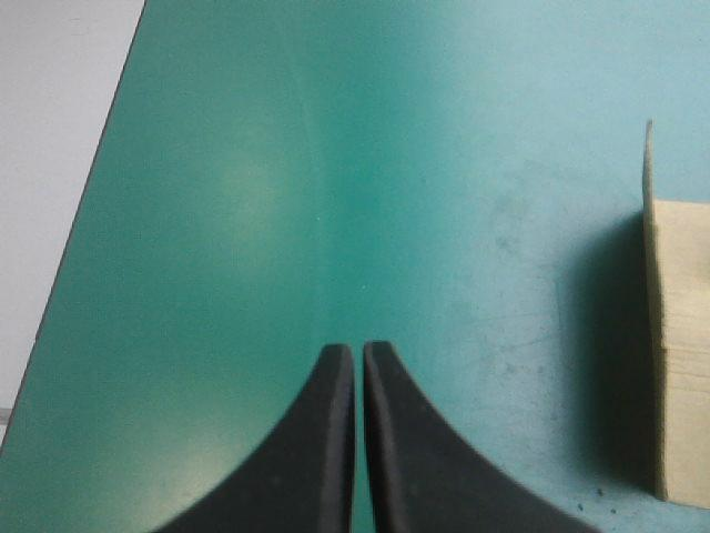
Between the spot at pixel 554,491 and the spot at pixel 38,430, the one that comes first in depth is the spot at pixel 554,491.
Between the spot at pixel 445,139 and the spot at pixel 608,513, the one that comes first in depth is the spot at pixel 608,513.
Between the spot at pixel 124,151 and the spot at pixel 629,148, the one that comes first in depth is the spot at pixel 629,148.
The camera is separated from the spot at pixel 577,139 by 387 millimetres.
Straight-line distance, the spot at pixel 577,139 to the spot at pixel 124,151: 340 millimetres.
The actual distance between the spot at pixel 445,139 and the spot at pixel 38,430 is close to 340 millimetres.
